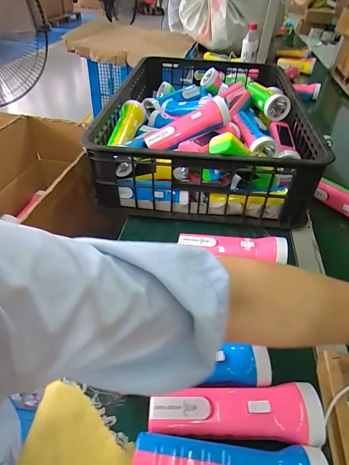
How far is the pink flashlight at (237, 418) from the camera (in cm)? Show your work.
Endpoints: (149, 402), (324, 415)
True size ≈ 17.2 cm
Apparent size = √((324 - 149)² + (415 - 402)²) = 175 px
Focal length ≈ 290 px
Distance = focal length × true size / apparent size = 290 × 17.2 / 175 = 28.5 cm
